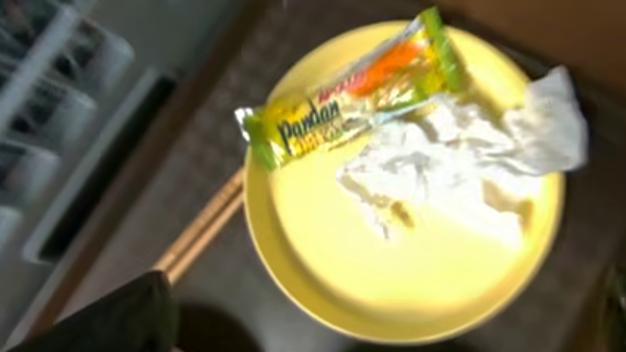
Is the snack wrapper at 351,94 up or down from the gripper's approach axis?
down
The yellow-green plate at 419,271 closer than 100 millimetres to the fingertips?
nope
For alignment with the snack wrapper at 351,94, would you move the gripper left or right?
left
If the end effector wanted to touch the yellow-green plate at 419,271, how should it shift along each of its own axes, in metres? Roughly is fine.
right: 0.02, down: 0.11, forward: 0.15
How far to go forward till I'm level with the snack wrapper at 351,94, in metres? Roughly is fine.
0.20
